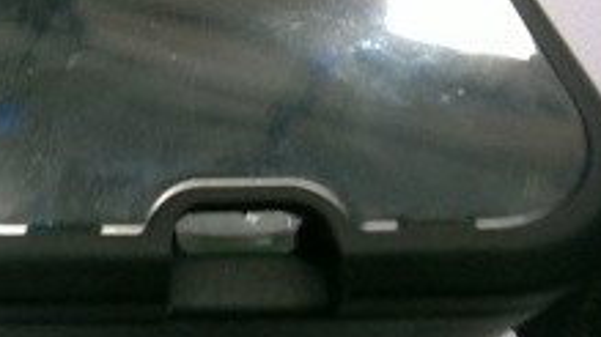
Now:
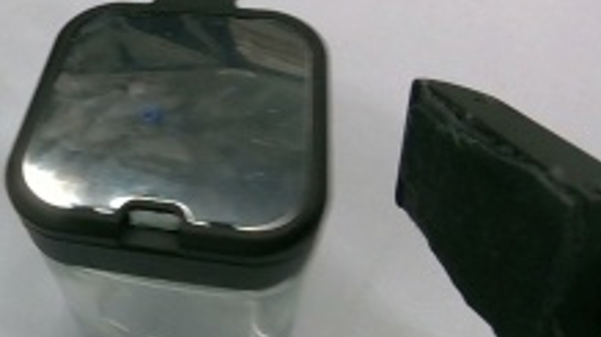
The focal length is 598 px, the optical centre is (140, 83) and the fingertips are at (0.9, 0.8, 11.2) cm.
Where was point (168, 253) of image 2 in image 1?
[300, 314]
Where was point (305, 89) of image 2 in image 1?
out of view
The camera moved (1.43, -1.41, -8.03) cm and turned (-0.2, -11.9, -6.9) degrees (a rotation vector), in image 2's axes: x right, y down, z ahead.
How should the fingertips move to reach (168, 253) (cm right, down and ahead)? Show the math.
Same point in image 1: (300, 314)
Lens distortion: small
Without the rotation = (300, 314) rotated by (0.2, 11.9, 6.9) degrees = (410, 356)
Disparity in x = 410 − 168 = 242 px
Pixels from centre = 410 − 140 = 270 px
Depth = (focal length × move right − pixels from centre × move ahead) ÷ disparity = (598 × 1.43 − 270 × (-8.03)) ÷ 242 = (855.14 − (-2168.1)) ÷ 242 = 3023.24 ÷ 242 = 12.5 cm
Right of the camera = (x − centre x) × depth ÷ focal length = (168 − 140) × 12.5 ÷ 598 = 0.6 cm
Down from the camera = (y − centre y) × depth ÷ focal length = (253 − 83) × 12.5 ÷ 598 = 3.6 cm
Offset = (right, down, depth) − fingertips = (0.6, 3.6, 12.5) − (0.9, 0.8, 11.2) = (-0.3, 2.8, 1.3) cm
Is that point where the fingertips would close? no
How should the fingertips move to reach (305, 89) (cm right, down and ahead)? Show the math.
Same point in image 1: out of view, so can't triangulate
Estimated depth ≈ 14.1 cm
Right of the camera = (x − centre x) × depth ÷ focal length = (305 − 140) × 14.1 ÷ 598 = 3.9 cm
Down from the camera = (y − centre y) × depth ÷ focal length = (89 − 83) × 14.1 ÷ 598 = 0.1 cm
Offset = (right, down, depth) − fingertips = (3.9, 0.1, 14.1) − (0.9, 0.8, 11.2) = (3.0, -0.7, 2.9) cm
Is that point where the fingertips would close? no
